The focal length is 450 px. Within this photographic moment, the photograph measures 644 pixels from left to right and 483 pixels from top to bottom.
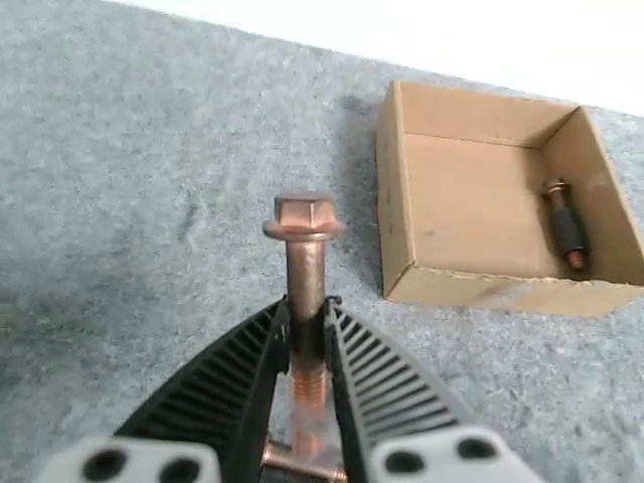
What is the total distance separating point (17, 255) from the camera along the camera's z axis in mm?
267

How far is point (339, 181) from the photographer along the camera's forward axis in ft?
1.08

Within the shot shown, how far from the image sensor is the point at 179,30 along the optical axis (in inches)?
15.34

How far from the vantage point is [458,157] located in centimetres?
35.5

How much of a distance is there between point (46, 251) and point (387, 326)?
20.9cm

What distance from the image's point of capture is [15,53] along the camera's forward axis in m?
0.35

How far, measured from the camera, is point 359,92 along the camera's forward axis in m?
0.38

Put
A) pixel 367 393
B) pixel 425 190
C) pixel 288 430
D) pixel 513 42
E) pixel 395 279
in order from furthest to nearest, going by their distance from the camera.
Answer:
pixel 513 42, pixel 425 190, pixel 395 279, pixel 288 430, pixel 367 393

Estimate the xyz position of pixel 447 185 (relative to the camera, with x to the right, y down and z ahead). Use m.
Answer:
(0.093, -0.041, 0.340)

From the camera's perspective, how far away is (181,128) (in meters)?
0.34

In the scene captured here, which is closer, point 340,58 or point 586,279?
point 586,279

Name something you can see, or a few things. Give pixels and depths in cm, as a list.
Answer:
- copper bolt (303,225): 11.0 cm

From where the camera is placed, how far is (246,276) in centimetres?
28.1

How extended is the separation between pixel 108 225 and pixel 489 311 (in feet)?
0.81

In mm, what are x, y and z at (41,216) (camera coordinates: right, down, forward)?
(-174, -15, 282)

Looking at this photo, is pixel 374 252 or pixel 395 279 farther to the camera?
pixel 374 252

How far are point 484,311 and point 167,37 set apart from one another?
0.33 m

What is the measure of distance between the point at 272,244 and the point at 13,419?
0.16m
